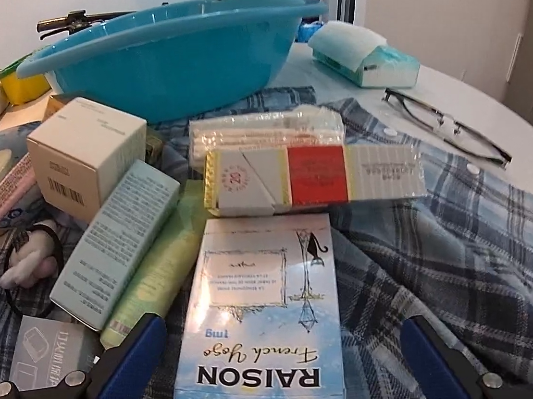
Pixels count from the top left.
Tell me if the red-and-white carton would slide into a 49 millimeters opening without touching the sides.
yes
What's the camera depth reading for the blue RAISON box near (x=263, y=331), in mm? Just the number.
95
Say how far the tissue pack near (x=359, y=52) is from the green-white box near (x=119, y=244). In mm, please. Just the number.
304
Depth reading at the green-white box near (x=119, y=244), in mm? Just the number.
114
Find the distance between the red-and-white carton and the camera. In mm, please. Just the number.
107
